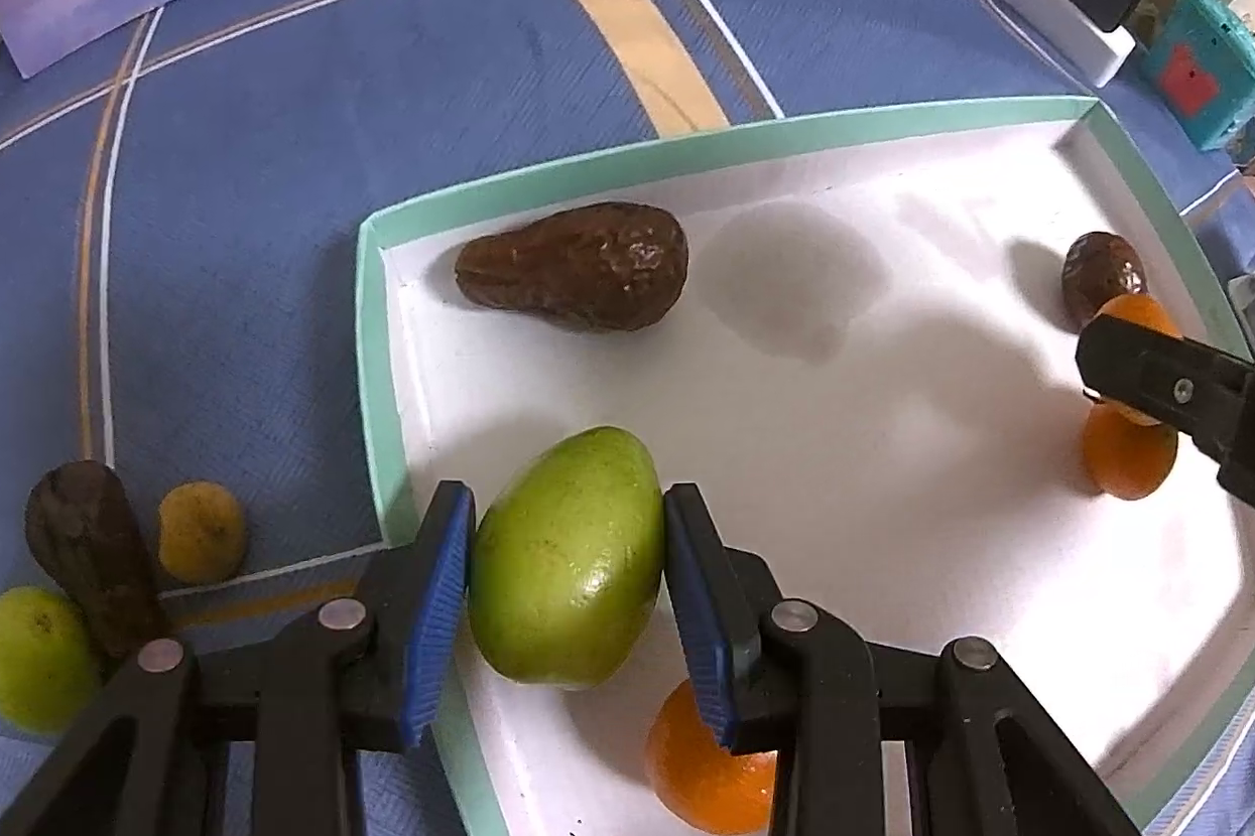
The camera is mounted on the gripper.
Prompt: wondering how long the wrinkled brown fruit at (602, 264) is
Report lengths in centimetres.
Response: That's around 5.6 cm.

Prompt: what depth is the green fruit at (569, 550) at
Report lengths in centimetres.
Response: It's roughly 9.5 cm from the lens.

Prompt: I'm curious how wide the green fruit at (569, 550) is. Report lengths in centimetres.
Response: 3.2 cm wide.

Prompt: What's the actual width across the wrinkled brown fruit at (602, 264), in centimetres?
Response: Best guess: 2.8 cm.

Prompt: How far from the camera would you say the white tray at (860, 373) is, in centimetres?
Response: Roughly 15.4 cm.

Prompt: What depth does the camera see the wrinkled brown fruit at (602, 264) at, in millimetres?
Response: Looks like 142 mm.

